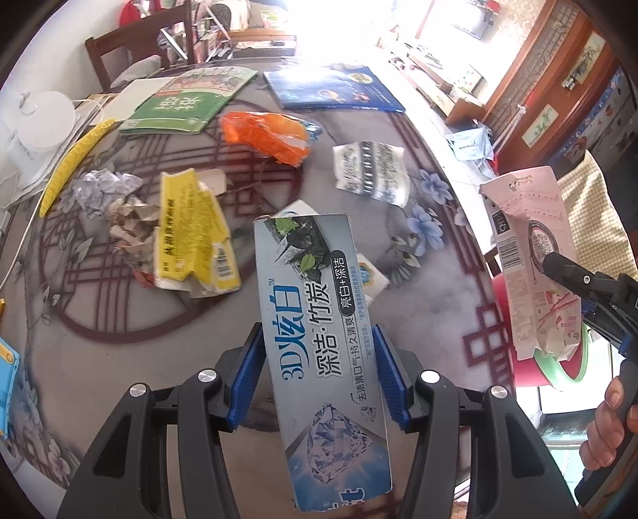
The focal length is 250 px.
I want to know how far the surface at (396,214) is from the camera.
11.1 inches

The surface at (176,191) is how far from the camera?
7.5 inches

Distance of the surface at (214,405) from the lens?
2.6 inches

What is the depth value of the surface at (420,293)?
9.6 inches

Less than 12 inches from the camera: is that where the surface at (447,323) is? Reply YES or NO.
YES

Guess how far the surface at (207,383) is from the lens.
2.7 inches

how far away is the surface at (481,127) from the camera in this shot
61.7 inches

